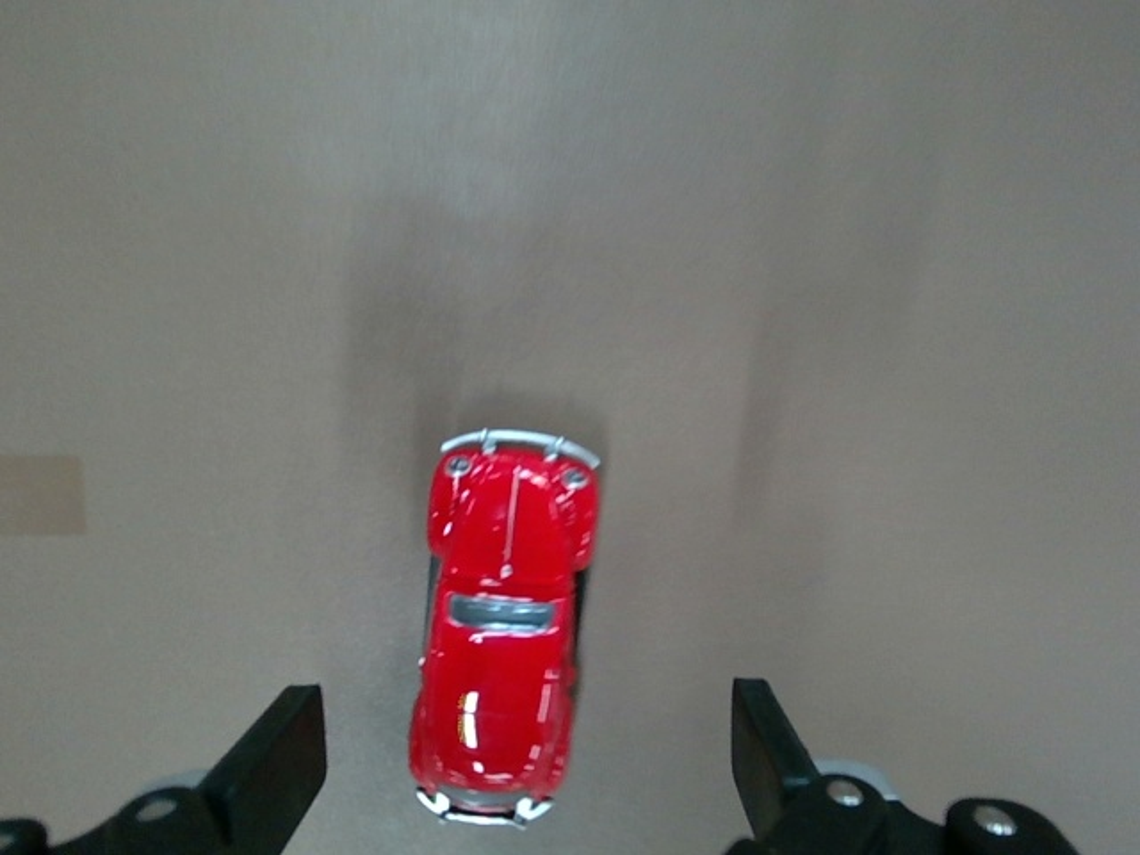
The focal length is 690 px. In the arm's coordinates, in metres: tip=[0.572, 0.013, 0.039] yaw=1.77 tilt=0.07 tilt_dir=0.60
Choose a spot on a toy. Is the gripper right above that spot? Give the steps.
Toy: pixel (512, 508)
Spot straight below the gripper: (533, 677)
Gap right in the picture ≈ -0.004 m
Gap up in the picture ≈ 0.043 m
Picture right, in the arm's axes = (cos(yaw), sin(yaw)) = (cos(1.77), sin(1.77)) = (-0.198, 0.980)
Picture up, in the arm's axes = (-sin(yaw), cos(yaw)) = (-0.980, -0.198)
Move = gap right × picture right + gap up × picture up = -0.004 × (-0.198, 0.980) + 0.043 × (-0.980, -0.198) = (-0.041, -0.012) m
Goal = tip + move = (0.572, 0.013) + (-0.041, -0.012) = (0.531, 0.001) m
Distance to move = √((-0.041)² + (-0.012)²) = 0.043 m
Lined up (within 0.02 m)? 0.043 ≥ 0.02, so no
